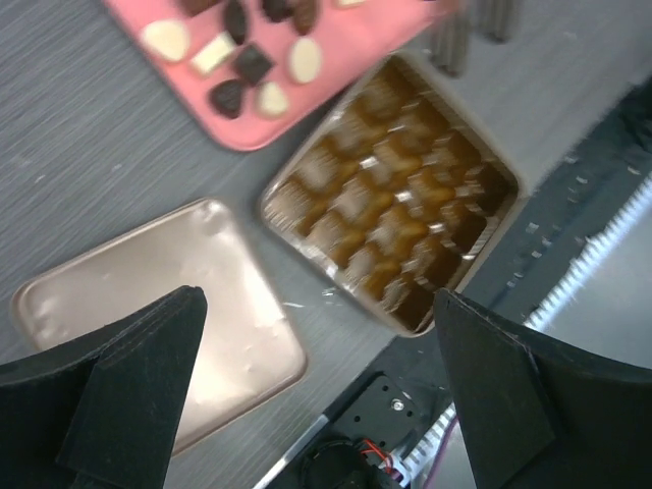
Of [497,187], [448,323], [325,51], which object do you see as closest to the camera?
[448,323]

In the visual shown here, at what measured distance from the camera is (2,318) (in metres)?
0.306

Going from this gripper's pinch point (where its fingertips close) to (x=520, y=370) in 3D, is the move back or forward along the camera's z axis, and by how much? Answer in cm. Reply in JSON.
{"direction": "back", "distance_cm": 6.4}

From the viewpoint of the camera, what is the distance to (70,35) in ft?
1.016

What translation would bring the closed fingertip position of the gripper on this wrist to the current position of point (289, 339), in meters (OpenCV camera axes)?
(-0.031, 0.068, 0.220)

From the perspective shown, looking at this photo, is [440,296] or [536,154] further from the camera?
[536,154]

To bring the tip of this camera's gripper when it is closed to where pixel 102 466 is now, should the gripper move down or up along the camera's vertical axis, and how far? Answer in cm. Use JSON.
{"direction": "down", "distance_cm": 2.7}

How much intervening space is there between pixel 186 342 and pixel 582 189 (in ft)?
1.584

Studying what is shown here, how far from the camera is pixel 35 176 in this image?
308mm

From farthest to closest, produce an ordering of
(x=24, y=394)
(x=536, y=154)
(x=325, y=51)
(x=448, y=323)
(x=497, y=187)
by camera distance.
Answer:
(x=536, y=154), (x=497, y=187), (x=325, y=51), (x=448, y=323), (x=24, y=394)

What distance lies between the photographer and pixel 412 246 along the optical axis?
0.393 meters

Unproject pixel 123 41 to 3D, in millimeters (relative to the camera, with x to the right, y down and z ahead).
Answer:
(-164, -166, 320)

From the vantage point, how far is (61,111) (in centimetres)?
31.0

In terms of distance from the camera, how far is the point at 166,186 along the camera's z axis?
33.5 cm

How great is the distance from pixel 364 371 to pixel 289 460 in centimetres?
11.0

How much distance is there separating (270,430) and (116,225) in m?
0.228

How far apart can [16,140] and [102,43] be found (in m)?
0.100

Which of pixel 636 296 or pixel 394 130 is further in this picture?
pixel 636 296

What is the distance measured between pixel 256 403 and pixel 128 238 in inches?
7.16

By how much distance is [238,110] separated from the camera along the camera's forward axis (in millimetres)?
336

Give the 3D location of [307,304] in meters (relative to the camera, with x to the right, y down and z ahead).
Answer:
(-0.018, 0.054, 0.375)

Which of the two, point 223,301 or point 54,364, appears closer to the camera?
point 54,364

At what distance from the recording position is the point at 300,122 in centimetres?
36.3

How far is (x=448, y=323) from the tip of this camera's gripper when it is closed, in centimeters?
4.7

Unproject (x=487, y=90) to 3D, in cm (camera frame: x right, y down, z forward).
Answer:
(16.9, -16.5, 41.8)

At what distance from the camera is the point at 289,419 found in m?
0.376

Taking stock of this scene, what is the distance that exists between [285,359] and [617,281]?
16.19 inches
